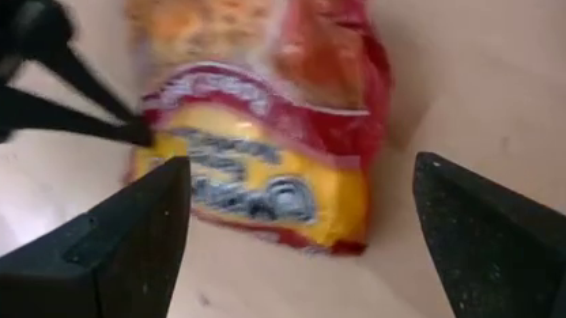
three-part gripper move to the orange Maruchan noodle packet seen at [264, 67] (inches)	left 0.4, up 0.3, forward 2.8
